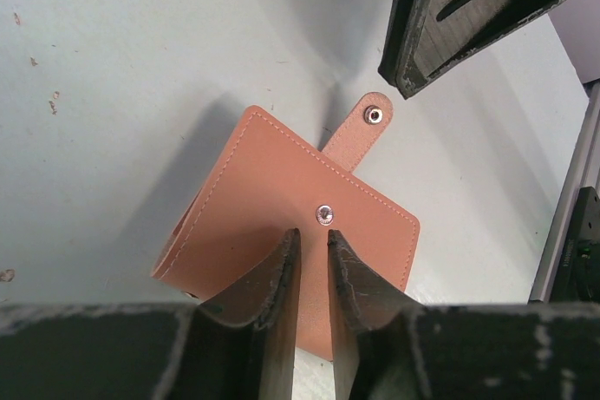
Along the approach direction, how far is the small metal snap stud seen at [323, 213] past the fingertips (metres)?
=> It's 0.015 metres.
